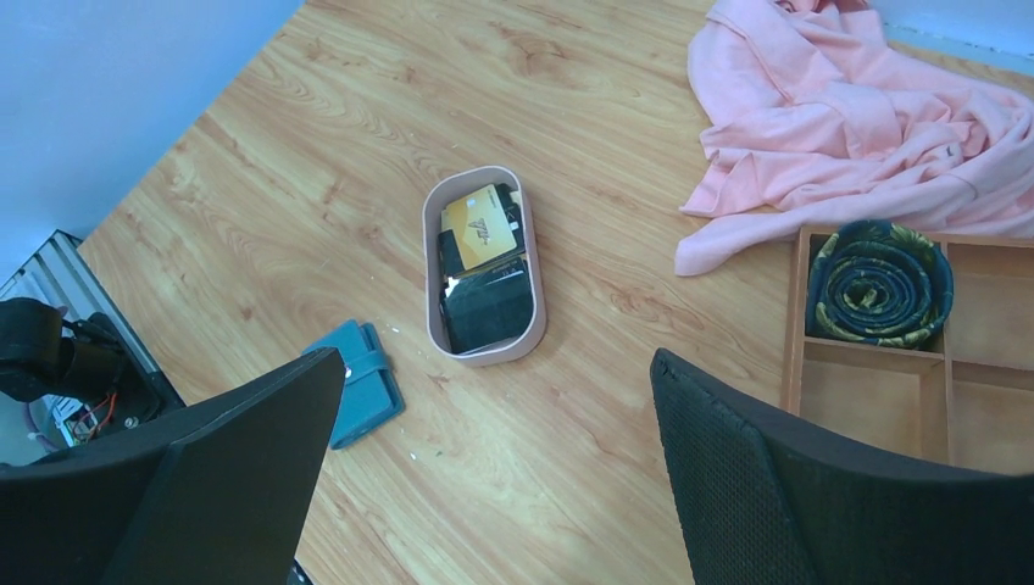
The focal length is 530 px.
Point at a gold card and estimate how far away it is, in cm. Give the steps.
Pixel: (479, 224)
Endpoints: (455, 237), (506, 216)
Apparent size = √((506 - 455)² + (237 - 216)²) = 55 px
True size ≈ 5.4 cm
Distance = focal length × true size / apparent size = 530 × 5.4 / 55 = 52.0 cm
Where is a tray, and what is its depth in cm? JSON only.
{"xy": [935, 405], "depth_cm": 33.8}
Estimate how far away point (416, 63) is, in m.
0.668
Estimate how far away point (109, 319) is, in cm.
65.6
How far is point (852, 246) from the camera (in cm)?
36.6
